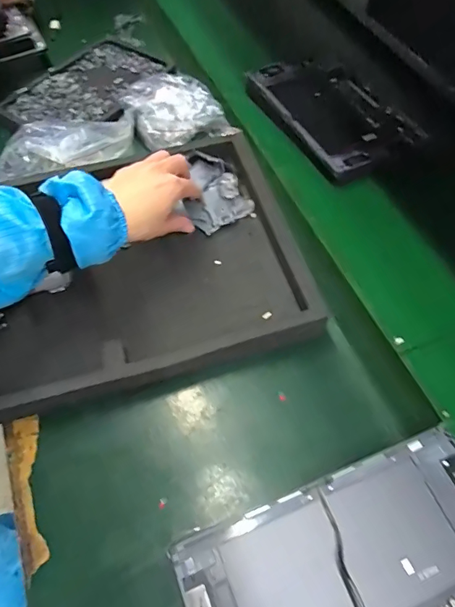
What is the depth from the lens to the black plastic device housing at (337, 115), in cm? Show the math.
Edge pixels: (247, 74), (427, 140)
Real size across the view ≈ 29.7 cm
Apparent size = √((427 − 247)² + (140 − 74)²) = 192 px
Focal length ≈ 420 px
Depth = focal length × real size / apparent size = 420 × 29.7 / 192 = 65.0 cm
